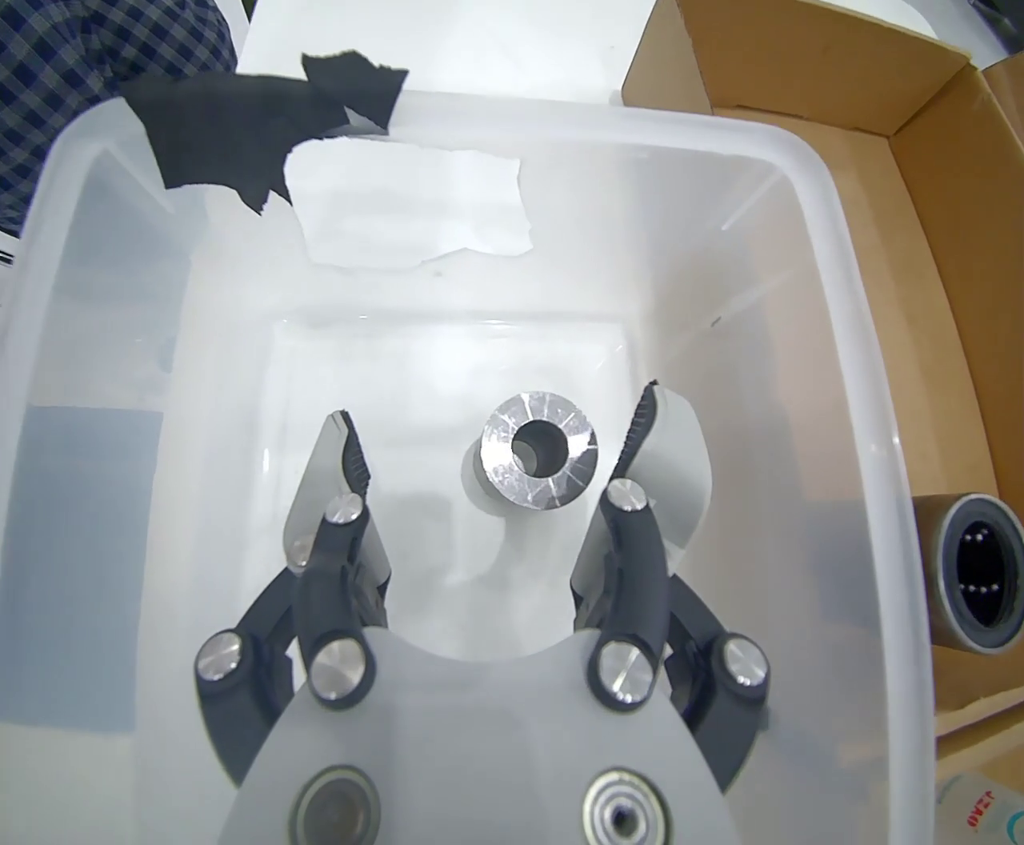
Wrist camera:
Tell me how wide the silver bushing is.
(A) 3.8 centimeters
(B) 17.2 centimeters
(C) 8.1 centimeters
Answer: (A) 3.8 centimeters
